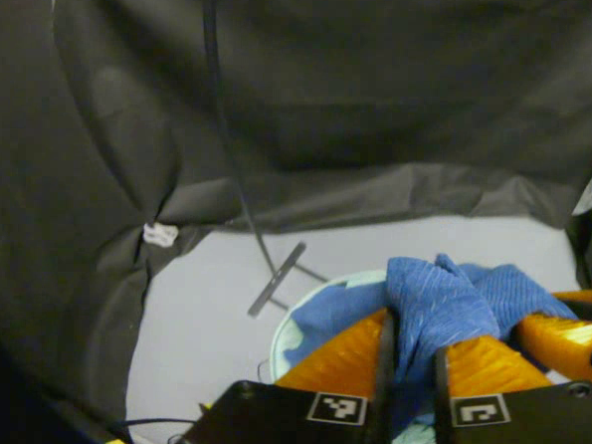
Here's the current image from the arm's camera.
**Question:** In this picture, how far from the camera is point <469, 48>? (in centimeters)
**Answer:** Roughly 48.3 cm

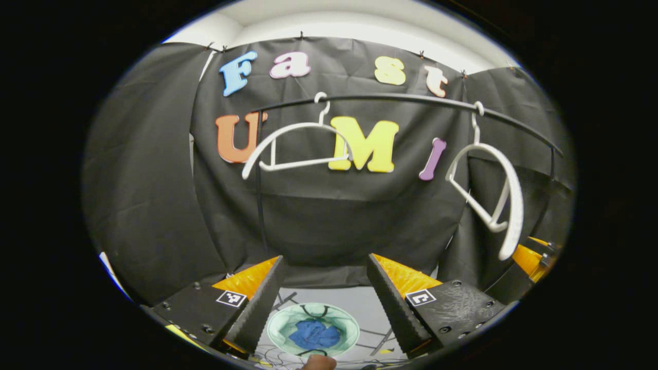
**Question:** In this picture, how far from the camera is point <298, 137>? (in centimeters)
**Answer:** Roughly 70.8 cm

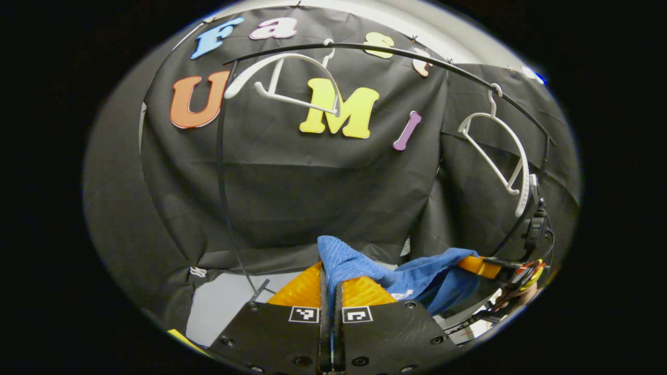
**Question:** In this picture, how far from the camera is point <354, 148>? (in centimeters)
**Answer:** Roughly 72.9 cm

